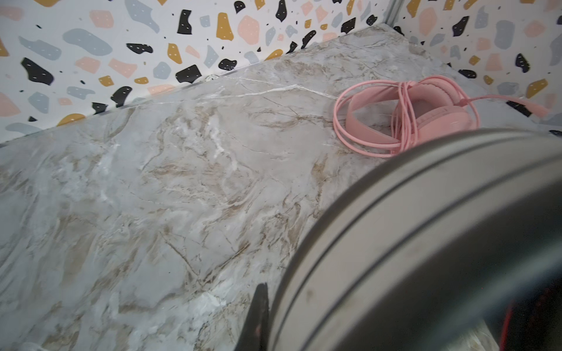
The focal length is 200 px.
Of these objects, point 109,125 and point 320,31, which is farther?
point 320,31

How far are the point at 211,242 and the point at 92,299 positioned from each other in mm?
161

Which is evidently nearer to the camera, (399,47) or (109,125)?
(109,125)

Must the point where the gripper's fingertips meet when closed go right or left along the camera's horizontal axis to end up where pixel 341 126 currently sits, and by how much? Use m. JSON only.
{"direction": "right", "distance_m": 0.123}

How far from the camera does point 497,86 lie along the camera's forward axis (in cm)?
51.4

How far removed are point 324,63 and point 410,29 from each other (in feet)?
1.203

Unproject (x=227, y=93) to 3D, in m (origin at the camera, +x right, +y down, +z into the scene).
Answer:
(-0.115, -0.197, 0.453)

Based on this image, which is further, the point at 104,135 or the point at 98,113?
the point at 98,113

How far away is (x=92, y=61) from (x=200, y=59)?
20.0cm

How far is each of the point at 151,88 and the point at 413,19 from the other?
782 mm

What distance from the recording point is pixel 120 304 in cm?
25.7

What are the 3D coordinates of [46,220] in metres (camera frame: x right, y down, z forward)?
(-0.358, 0.052, 0.304)

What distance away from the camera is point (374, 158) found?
1.246ft

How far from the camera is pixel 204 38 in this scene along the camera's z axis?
439 mm

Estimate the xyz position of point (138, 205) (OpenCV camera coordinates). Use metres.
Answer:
(-0.226, 0.031, 0.320)

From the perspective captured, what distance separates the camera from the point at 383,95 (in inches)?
16.18

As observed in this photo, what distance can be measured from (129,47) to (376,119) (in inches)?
20.48

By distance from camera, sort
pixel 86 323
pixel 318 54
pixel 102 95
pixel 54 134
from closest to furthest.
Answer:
1. pixel 86 323
2. pixel 54 134
3. pixel 102 95
4. pixel 318 54

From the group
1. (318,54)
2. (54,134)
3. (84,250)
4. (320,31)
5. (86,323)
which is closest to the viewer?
(86,323)

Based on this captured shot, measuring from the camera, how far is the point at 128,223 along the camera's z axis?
30.6 centimetres

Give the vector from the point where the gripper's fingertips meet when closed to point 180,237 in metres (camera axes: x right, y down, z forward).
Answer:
(-0.146, 0.024, 0.205)

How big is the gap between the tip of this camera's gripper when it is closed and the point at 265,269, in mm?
199

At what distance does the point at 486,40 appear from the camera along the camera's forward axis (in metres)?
0.501

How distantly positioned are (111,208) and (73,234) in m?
0.057

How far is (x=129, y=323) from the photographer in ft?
0.814

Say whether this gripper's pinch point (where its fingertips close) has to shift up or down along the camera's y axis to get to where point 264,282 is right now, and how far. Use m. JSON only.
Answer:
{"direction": "down", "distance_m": 0.076}

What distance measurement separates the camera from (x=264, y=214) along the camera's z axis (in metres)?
0.320
